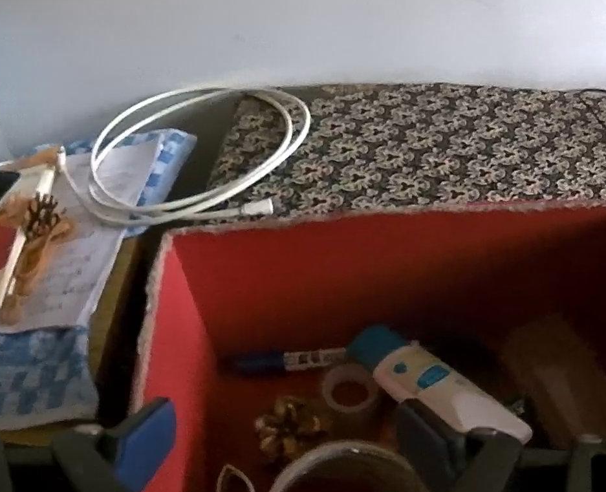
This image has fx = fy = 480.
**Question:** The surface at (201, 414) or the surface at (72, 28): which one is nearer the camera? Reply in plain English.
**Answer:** The surface at (201, 414) is closer.

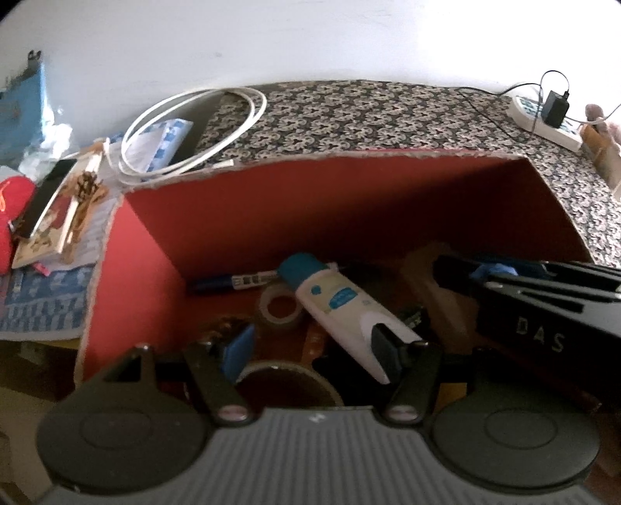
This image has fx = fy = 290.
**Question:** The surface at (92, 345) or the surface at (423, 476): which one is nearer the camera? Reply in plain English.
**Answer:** The surface at (423, 476) is closer.

